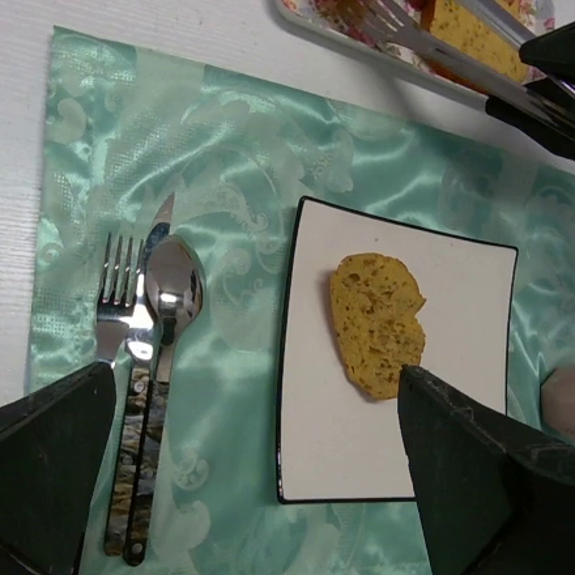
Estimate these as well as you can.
Q: How much farther forward along the gripper's pointing direction is the spoon than the fingertips, in m? A rough figure will do. Tell me briefly.
A: About 0.15m along the axis.
Q: I need to center on the spoon. Shift left or right? Answer in a sentence.
A: Pretty sure it's left.
